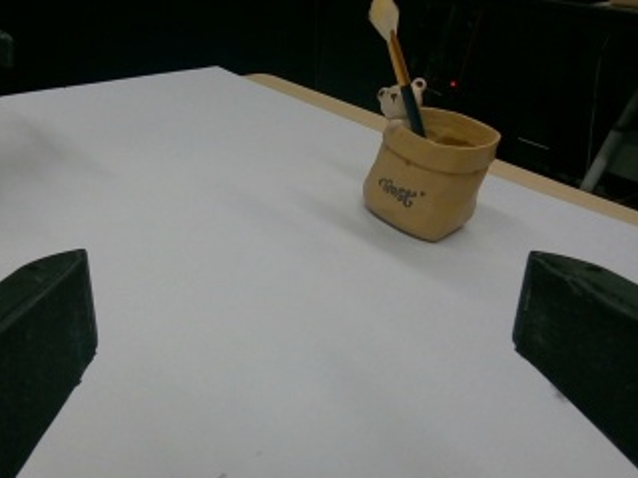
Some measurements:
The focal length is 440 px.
[request] Compute the real length of the tan bag-shaped pot. (in cm)
[reply] Somewhere around 10.1 cm.
